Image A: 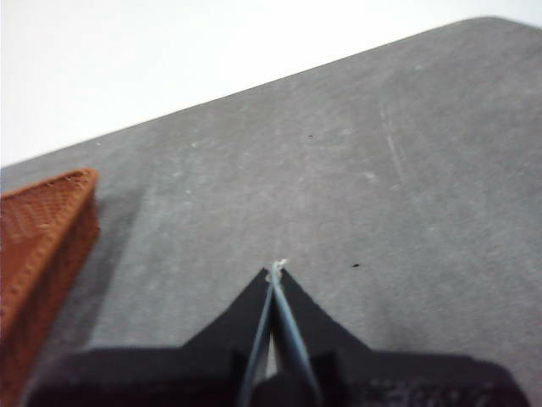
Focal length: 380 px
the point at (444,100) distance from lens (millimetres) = 469
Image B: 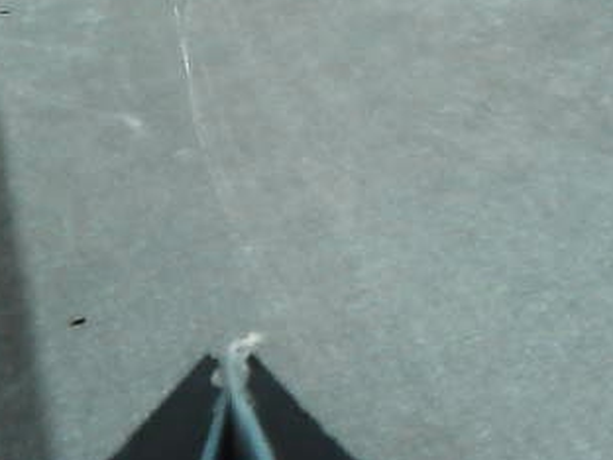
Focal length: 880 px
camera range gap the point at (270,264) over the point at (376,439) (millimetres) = 56
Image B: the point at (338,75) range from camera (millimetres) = 425
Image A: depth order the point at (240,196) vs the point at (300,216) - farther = point at (240,196)
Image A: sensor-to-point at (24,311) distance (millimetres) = 286
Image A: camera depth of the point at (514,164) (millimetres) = 336
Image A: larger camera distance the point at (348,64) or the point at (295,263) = point at (348,64)
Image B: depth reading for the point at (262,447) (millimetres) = 100
